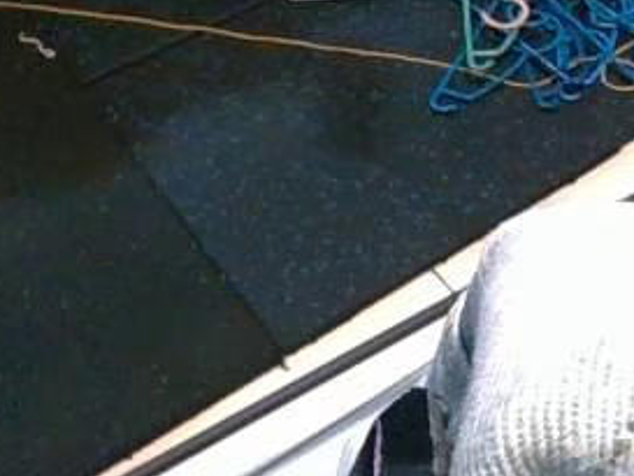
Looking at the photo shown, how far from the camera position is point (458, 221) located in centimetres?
101.7

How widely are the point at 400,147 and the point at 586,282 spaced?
101.9cm

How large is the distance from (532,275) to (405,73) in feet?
3.62

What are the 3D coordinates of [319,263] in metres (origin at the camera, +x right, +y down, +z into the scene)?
(0.004, 0.026, 0.999)

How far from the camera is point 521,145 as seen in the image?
1076mm

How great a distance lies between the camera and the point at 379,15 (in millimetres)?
1237

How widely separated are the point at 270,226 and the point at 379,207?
0.12 meters

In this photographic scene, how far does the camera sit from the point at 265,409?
0.88 m

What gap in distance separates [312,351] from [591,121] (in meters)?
0.43

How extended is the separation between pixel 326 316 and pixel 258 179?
203 millimetres

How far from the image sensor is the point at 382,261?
993 millimetres

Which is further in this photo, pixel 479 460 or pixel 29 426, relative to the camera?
pixel 29 426

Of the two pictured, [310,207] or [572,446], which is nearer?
[572,446]

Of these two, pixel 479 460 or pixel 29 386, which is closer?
pixel 479 460

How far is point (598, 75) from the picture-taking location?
112.8 centimetres

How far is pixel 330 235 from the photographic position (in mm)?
1022

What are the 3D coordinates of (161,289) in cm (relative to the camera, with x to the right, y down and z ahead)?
(-15.9, 5.3, 100.3)

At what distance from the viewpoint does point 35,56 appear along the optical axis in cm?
125.0

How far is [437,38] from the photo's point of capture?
1.20 metres

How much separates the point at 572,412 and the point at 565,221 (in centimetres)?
2.8

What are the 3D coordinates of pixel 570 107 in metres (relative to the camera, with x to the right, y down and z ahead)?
(0.300, -0.155, 1.104)
